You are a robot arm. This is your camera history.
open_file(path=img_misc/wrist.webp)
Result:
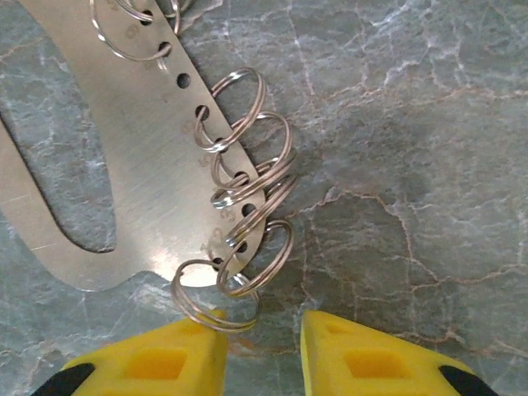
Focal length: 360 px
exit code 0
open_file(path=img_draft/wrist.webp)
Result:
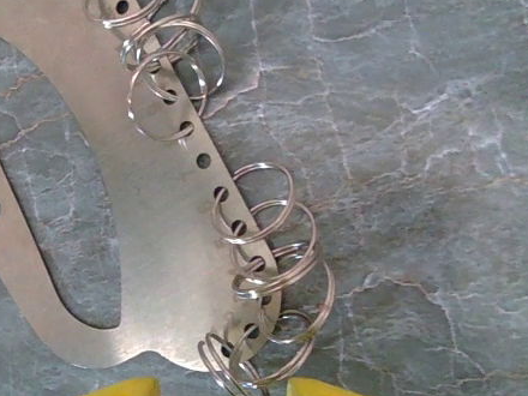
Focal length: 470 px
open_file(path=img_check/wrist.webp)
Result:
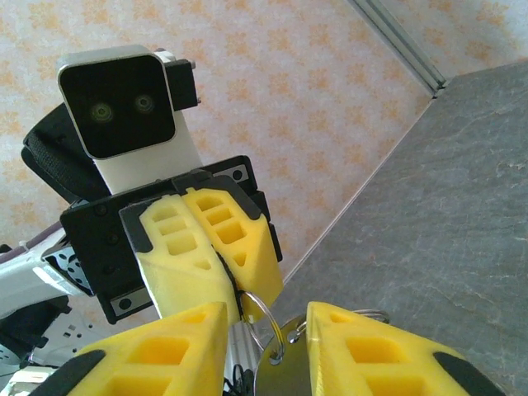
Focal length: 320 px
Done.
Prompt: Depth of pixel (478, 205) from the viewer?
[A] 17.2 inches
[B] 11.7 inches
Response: A

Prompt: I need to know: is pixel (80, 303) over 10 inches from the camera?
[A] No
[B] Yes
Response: B

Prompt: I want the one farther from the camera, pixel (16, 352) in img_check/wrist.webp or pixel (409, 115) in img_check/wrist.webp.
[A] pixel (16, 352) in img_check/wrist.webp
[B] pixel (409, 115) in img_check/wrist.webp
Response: B

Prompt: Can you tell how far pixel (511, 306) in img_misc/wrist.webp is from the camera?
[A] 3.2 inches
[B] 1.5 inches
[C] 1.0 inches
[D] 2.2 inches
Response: A

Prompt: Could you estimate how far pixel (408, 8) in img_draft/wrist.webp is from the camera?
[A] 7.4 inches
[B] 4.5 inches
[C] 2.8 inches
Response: B

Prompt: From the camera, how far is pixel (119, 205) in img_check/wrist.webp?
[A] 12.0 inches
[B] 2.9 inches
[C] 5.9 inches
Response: C

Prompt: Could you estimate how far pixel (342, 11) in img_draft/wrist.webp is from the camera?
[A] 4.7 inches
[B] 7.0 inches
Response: A

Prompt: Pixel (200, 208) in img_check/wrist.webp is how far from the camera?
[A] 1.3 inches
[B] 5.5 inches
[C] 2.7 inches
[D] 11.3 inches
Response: B

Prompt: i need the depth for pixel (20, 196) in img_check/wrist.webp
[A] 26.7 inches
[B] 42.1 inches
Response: A

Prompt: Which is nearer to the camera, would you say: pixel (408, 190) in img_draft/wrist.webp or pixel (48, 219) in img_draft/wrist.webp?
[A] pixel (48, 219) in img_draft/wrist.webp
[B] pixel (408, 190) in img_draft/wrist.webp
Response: B

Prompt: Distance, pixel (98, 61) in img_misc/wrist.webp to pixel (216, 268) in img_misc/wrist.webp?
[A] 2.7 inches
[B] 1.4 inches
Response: A

